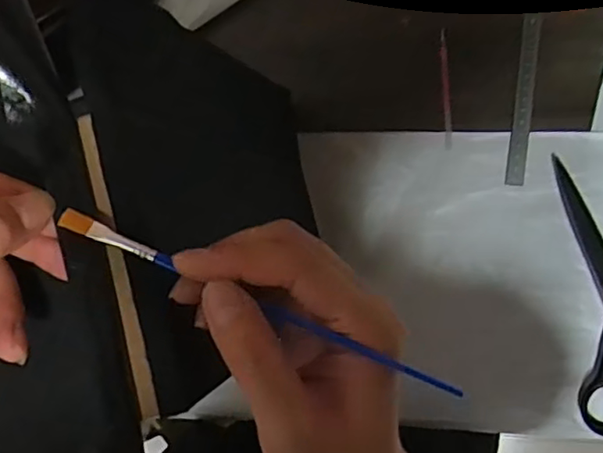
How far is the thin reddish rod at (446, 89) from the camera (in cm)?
53.6
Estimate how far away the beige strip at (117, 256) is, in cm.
24.3
